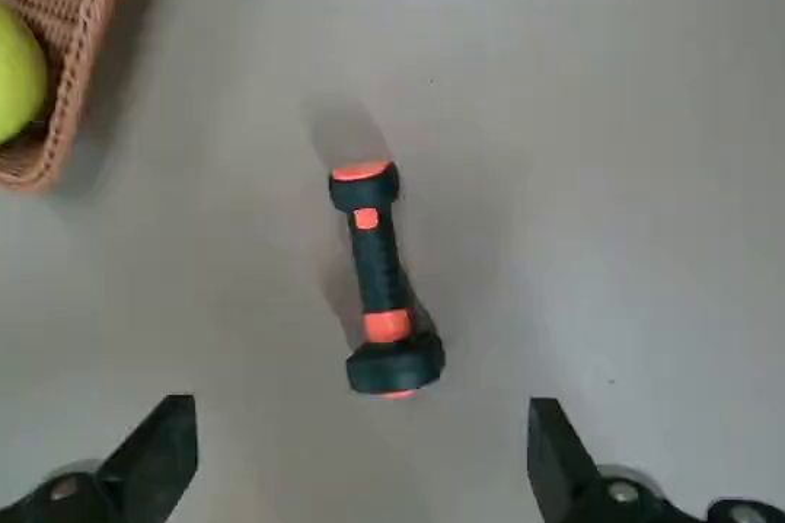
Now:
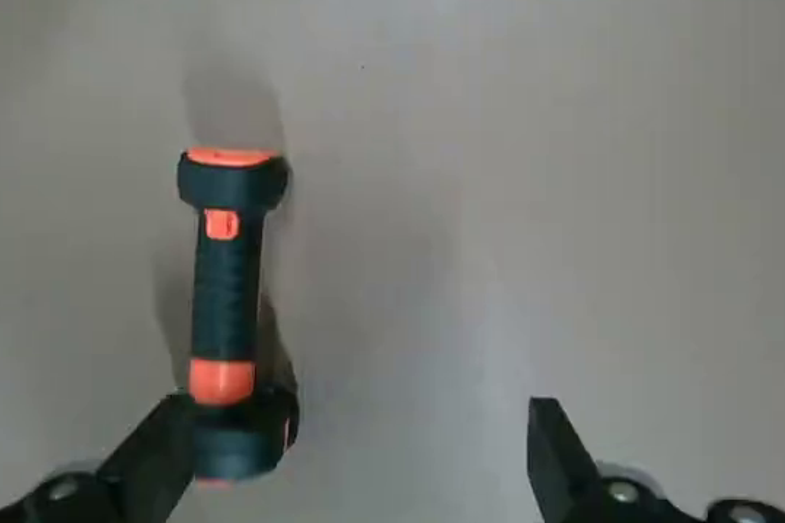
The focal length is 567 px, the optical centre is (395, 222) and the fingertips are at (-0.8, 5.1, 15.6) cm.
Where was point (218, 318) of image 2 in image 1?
[378, 283]
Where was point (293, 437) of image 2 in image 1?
[444, 361]
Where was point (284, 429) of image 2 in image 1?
[438, 352]
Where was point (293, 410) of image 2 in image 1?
[440, 342]
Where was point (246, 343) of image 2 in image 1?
[400, 297]
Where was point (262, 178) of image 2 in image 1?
[387, 182]
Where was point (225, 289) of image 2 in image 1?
[378, 262]
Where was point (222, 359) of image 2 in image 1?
[386, 310]
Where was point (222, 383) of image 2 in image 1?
[389, 325]
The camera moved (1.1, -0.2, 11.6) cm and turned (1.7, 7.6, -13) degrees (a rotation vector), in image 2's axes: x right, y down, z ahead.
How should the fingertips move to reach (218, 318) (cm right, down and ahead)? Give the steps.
Same point in image 1: (378, 283)
Lens distortion: small
Without the rotation = (378, 283) rotated by (-1.7, -7.6, 13) degrees = (287, 287)
Disparity in x = 287 − 218 = 69 px
Pixels from centre = 287 − 395 = -108 px
Depth = (focal length × move right − pixels from centre × move ahead) ÷ disparity = (567 × 1.1 − (-108) × 11.6) ÷ 69 = (623.7 − (-1252.8)) ÷ 69 = 1876.5 ÷ 69 = 27.2 cm
Right of the camera = (x − centre x) × depth ÷ focal length = (218 − 395) × 27.2 ÷ 567 = -8.5 cm
Down from the camera = (y − centre y) × depth ÷ focal length = (318 − 222) × 27.2 ÷ 567 = 4.6 cm
From the fingertips = (right, down, depth) − fingertips = (-8.5, 4.6, 27.2) − (-0.8, 5.1, 15.6) = (-7.7, -0.5, 11.6) cm
Would the fingertips close on that exact spot? no
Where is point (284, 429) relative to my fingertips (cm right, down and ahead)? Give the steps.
Same point in image 1: (438, 352)
Lens distortion: small
Without the rotation = (438, 352) rotated by (-1.7, -7.6, 13) degrees = (331, 368)
Disparity in y = 368 − 429 = -61 px
Pixels from centre = 368 − 222 = 146 px
Depth = (focal length × move down − pixels from centre × move ahead) ÷ disparity = (567 × (-0.2) − 146 × 11.6) ÷ (-61) = (-113.4 − 1693.6) ÷ (-61) = -1807 ÷ (-61) = 29.6 cm
Right of the camera = (x − centre x) × depth ÷ focal length = (284 − 395) × 29.6 ÷ 567 = -5.8 cm
Down from the camera = (y − centre y) × depth ÷ focal length = (429 − 222) × 29.6 ÷ 567 = 10.8 cm
From the fingertips = (right, down, depth) − fingertips = (-5.8, 10.8, 29.6) − (-0.8, 5.1, 15.6) = (-5.0, 5.7, 14.0) cm
Would the fingertips close on that exact spot? no
